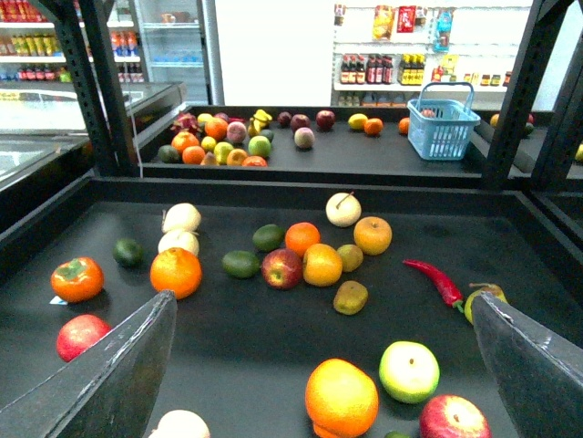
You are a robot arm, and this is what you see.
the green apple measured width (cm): 8.4
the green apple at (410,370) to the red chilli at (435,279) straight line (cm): 28.2
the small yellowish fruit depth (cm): 77.8
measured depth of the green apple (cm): 50.2
